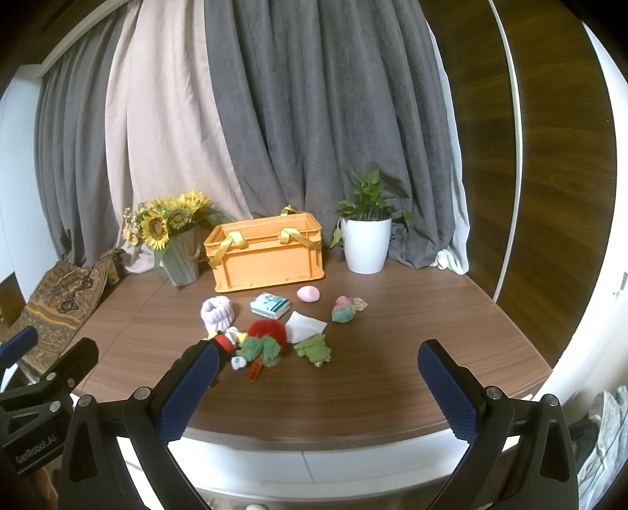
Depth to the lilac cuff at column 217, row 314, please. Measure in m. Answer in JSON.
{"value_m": 0.445}
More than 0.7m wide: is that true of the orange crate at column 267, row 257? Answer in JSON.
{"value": false}
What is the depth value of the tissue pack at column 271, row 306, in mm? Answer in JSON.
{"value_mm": 493}
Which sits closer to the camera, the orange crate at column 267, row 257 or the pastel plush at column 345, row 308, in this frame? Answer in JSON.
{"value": "pastel plush"}
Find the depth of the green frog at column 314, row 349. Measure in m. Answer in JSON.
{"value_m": 0.380}
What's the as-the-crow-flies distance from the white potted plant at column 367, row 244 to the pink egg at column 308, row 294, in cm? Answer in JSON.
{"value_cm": 20.2}
